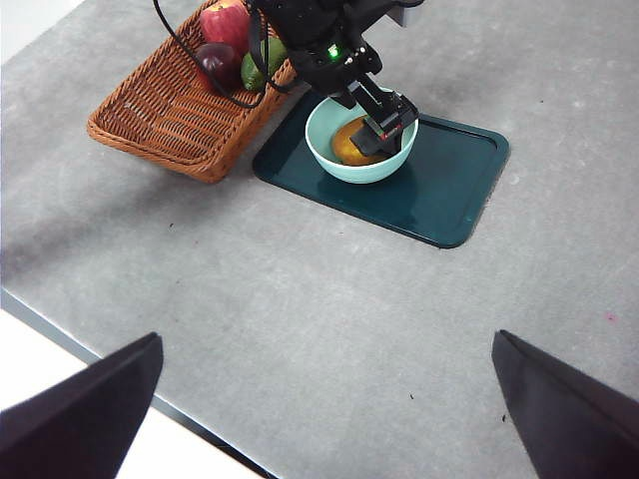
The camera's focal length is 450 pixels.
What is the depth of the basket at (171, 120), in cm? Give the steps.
True size ≈ 17.7 cm
Opposite edges: (121, 83), (246, 145)
Size in pixels = √((246 - 121)² + (145 - 83)²) = 140 px
Depth = focal length · true size / size in pixels = 450 · 17.7 / 140 = 56.9 cm
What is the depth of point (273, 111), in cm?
57.0
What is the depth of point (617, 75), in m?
0.544
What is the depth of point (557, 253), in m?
0.433
